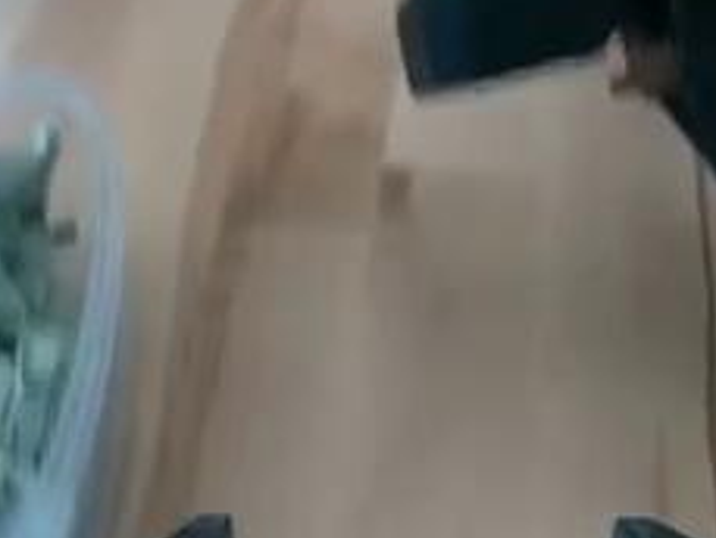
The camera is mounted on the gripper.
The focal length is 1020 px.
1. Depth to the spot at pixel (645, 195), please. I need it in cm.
~27.5 centimetres
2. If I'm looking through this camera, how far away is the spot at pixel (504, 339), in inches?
~9.8 inches
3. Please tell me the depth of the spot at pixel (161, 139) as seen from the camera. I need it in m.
~0.310 metres
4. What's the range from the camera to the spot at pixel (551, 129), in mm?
~295 millimetres
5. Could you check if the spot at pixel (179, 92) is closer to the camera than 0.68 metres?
yes
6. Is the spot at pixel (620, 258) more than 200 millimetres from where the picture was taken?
yes
